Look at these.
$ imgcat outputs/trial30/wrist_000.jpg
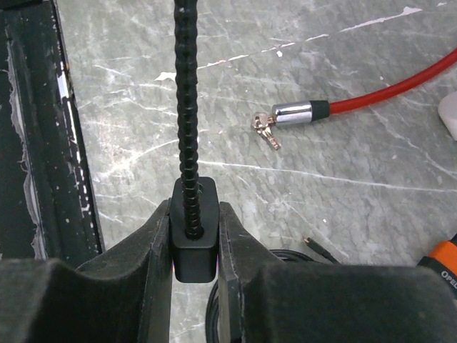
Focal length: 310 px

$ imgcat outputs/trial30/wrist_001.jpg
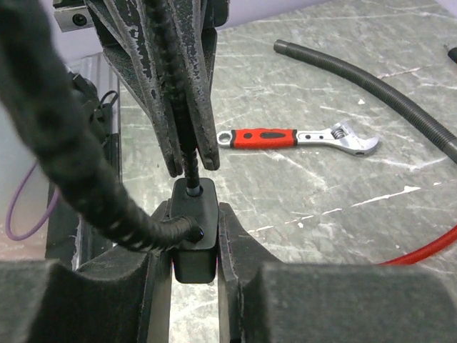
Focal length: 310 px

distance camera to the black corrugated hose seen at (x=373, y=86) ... 55 cm
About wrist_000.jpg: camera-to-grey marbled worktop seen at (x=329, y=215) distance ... 36 cm
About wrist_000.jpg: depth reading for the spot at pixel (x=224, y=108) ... 37 cm
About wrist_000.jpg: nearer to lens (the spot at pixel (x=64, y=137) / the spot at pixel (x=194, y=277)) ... The spot at pixel (x=194, y=277)
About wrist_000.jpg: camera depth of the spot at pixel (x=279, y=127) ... 37 cm
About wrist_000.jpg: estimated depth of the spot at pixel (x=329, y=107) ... 35 cm
